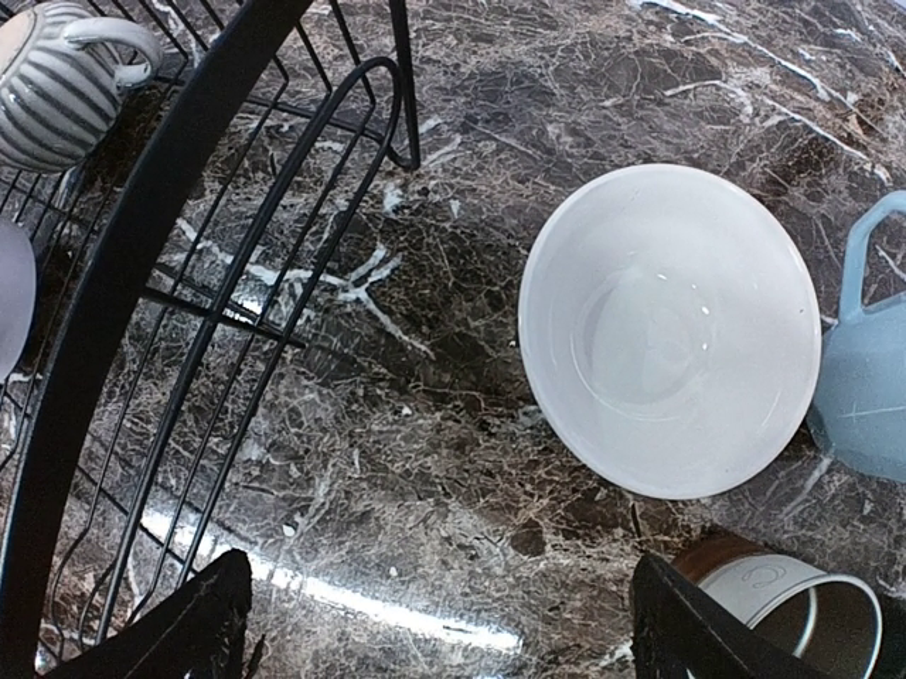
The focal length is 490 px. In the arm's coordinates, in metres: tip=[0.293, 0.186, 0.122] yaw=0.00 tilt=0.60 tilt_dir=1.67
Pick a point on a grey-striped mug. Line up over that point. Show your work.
Grey-striped mug: at (64, 77)
Spot straight below the gripper: (460, 499)
Error right in the picture ≈ -0.196 m
Error up in the picture ≈ 0.198 m
Picture right, in the arm's axes = (cos(yaw), sin(yaw)) = (cos(0.00), sin(0.00)) = (1.000, 0.000)
Picture up, in the arm's axes = (-sin(yaw), cos(yaw)) = (0.000, 1.000)
Move = error right × picture right + error up × picture up = -0.196 × (1.000, 0.000) + 0.198 × (0.000, 1.000) = (-0.196, 0.198) m
Target = tip + move = (0.293, 0.186) + (-0.196, 0.198) = (0.097, 0.384) m
Length of the move = √((-0.196)² + 0.198²) = 0.279 m
Lined up before moving (within 0.02 m)? 0.279 ≥ 0.02, so no
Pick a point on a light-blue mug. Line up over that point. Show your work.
Light-blue mug: at (857, 416)
Spot straight below the gripper: (460, 499)
Error right in the picture ≈ 0.159 m
Error up in the picture ≈ 0.028 m
Picture right, in the arm's axes = (cos(yaw), sin(yaw)) = (cos(0.00), sin(0.00)) = (1.000, 0.000)
Picture up, in the arm's axes = (-sin(yaw), cos(yaw)) = (0.000, 1.000)
Move = error right × picture right + error up × picture up = 0.159 × (1.000, 0.000) + 0.028 × (0.000, 1.000) = (0.159, 0.028) m
Target = tip + move = (0.293, 0.186) + (0.159, 0.028) = (0.452, 0.214) m
Length of the move = √(0.159² + 0.028²) = 0.161 m
Lined up before moving (within 0.02 m)? 0.161 ≥ 0.02, so no
